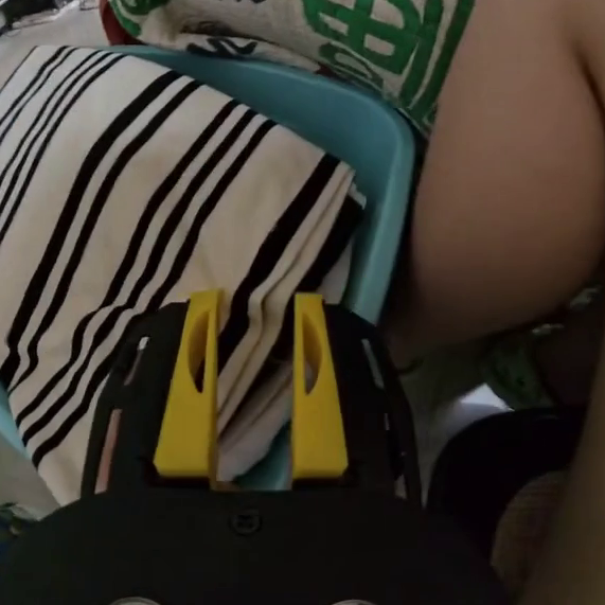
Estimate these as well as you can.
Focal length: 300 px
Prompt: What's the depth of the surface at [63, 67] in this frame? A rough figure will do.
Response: 194 mm.

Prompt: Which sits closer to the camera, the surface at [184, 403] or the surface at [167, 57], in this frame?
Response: The surface at [184, 403].

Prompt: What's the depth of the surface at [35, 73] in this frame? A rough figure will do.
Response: 188 mm.

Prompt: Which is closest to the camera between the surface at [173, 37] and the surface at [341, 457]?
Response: The surface at [341, 457].

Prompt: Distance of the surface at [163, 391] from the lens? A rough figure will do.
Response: 75 mm.

